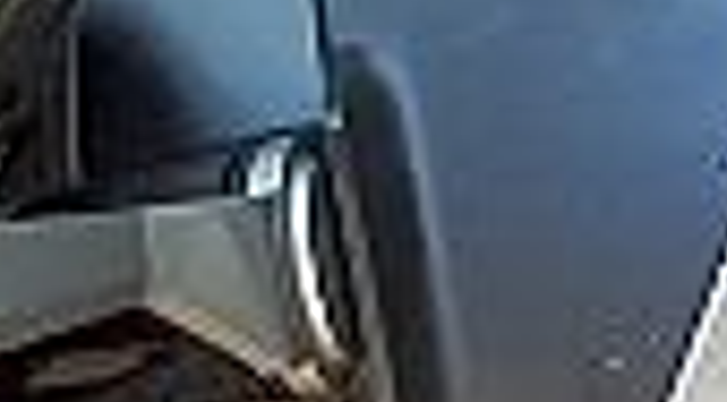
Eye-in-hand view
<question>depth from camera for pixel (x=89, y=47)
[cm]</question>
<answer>Close to 49.0 cm.</answer>
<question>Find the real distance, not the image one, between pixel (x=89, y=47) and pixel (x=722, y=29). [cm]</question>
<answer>About 36.8 cm, straight-line.</answer>
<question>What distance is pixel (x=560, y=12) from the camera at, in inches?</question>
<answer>Looks like 15.5 in.</answer>
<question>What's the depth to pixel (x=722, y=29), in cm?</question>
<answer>I'd say 37.3 cm.</answer>
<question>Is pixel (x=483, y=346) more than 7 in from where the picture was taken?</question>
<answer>yes</answer>
